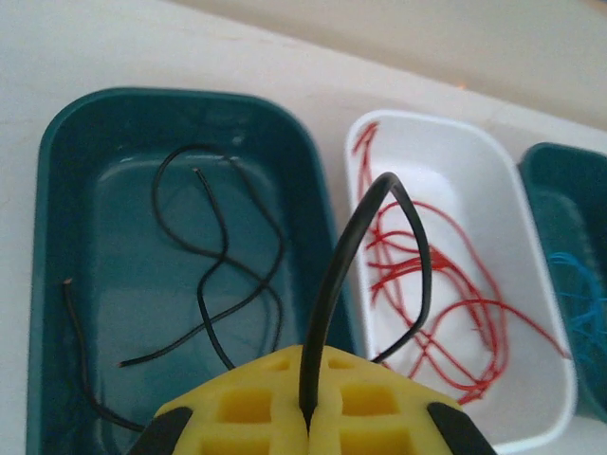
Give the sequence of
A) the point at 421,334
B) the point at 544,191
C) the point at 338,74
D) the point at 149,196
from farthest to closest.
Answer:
the point at 544,191
the point at 338,74
the point at 421,334
the point at 149,196

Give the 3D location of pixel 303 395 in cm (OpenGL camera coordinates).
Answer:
(0.0, -2.9, -6.5)

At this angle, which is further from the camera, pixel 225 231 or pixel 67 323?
pixel 225 231

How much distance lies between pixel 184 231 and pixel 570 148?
14.18 inches

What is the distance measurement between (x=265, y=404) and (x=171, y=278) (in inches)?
7.88

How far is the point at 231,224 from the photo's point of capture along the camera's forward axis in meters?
0.28

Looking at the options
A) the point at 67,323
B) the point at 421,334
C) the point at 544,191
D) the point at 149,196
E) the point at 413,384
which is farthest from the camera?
the point at 544,191

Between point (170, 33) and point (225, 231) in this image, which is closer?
point (225, 231)

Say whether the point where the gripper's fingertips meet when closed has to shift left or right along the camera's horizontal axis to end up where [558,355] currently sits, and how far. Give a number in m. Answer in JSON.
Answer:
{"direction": "right", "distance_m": 0.183}

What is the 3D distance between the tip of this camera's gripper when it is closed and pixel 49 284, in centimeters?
15.4

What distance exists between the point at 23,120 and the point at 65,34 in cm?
8.6

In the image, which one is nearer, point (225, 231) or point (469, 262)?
point (225, 231)

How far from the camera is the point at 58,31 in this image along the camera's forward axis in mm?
293

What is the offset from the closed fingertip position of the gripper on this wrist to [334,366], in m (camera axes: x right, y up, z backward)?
(0.005, 0.005, 0.014)

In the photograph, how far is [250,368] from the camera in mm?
78

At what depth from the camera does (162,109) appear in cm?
24.2

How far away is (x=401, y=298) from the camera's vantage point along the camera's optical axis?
0.31 metres

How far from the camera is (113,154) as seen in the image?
0.25m

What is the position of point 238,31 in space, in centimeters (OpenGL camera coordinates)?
(-6.3, 18.7, -35.4)

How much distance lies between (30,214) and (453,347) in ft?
1.08

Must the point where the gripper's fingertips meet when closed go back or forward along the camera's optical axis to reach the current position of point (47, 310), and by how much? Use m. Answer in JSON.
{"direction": "forward", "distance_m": 0.082}

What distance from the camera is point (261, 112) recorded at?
0.846ft

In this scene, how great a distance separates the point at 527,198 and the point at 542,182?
11.0cm

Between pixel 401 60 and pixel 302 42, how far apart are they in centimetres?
11.7

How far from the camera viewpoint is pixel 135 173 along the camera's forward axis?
26.9 cm

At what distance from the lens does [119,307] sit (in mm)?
238

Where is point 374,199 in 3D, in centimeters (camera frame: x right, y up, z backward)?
(1.3, 0.5, -6.8)
